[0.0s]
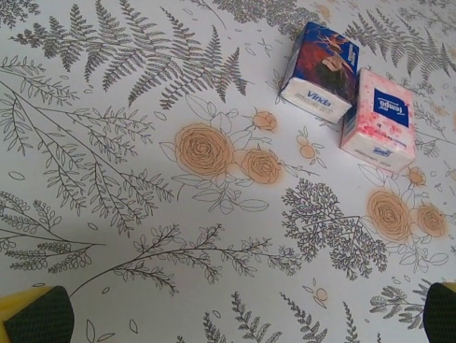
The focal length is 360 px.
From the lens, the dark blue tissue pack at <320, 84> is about ten inches away.
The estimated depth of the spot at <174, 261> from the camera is eight inches.
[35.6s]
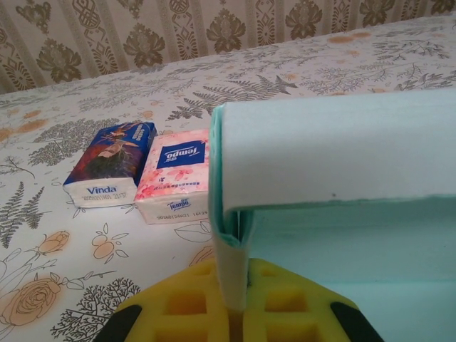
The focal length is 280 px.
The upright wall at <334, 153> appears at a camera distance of two inches.
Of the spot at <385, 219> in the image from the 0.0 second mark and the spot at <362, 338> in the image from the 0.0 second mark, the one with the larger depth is the spot at <385, 219> in the image from the 0.0 second mark.
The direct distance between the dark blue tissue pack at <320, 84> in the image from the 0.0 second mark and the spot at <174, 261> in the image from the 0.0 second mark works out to six inches.
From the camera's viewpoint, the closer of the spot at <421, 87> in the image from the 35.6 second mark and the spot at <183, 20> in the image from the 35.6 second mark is the spot at <421, 87> in the image from the 35.6 second mark.
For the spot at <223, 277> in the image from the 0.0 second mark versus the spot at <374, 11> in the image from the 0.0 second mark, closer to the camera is the spot at <223, 277> in the image from the 0.0 second mark.
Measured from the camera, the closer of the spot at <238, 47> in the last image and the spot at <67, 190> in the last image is the spot at <67, 190> in the last image.
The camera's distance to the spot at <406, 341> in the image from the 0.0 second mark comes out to nine inches.
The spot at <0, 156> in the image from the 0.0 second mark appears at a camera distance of eight inches.
